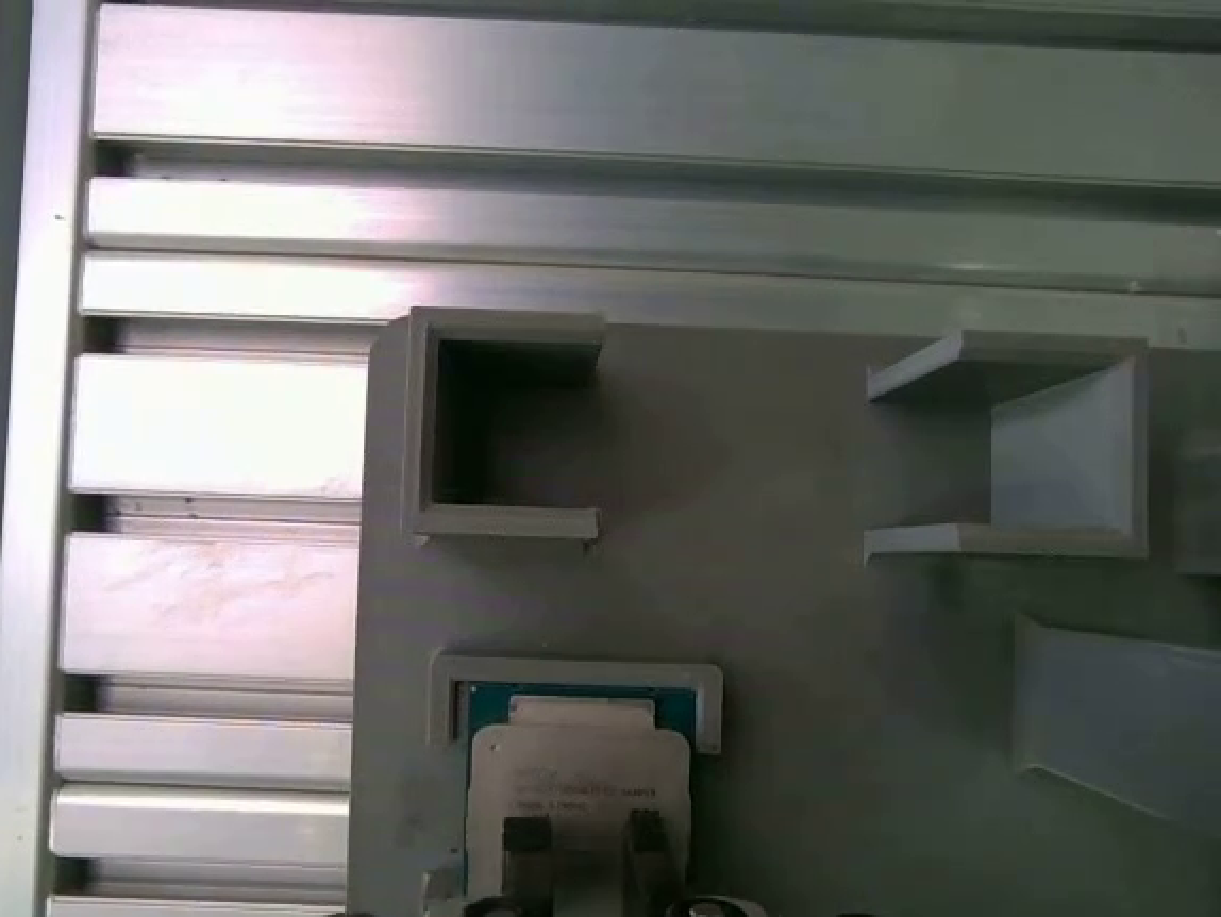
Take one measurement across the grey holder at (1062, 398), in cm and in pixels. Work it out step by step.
Actual span ≈ 3.8 cm
Edges: (1004, 334), (1006, 553)
Apparent span = √((1006 − 1004)² + (553 − 334)²) = 219 px
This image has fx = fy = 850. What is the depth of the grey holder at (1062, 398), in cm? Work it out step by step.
Depth = focal length × actual span ÷ apparent span = 850 × 3.8 ÷ 219 = 14.7 cm
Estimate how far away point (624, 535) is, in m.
0.180
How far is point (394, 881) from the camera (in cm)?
17.6
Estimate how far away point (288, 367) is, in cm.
18.8
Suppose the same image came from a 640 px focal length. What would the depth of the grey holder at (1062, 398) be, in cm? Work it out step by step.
Depth = focal length × actual span ÷ apparent span = 640 × 3.8 ÷ 219 = 11.1 cm
